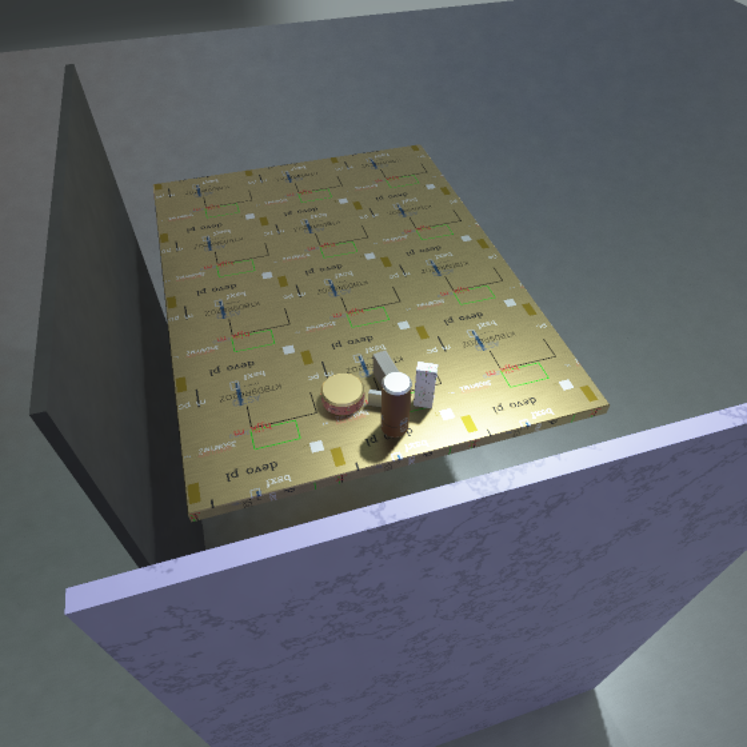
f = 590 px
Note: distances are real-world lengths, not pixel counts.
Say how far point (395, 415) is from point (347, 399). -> 11.7 cm.
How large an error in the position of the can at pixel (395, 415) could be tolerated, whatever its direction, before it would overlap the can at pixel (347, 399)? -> 5.2 cm.
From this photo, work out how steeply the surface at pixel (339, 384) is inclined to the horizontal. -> 0 deg.
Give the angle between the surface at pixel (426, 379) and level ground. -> 90 deg.
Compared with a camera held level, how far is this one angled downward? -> 49 deg.
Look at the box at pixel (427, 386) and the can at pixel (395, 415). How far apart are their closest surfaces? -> 3.8 cm.
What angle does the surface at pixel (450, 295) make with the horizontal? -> 0 deg.
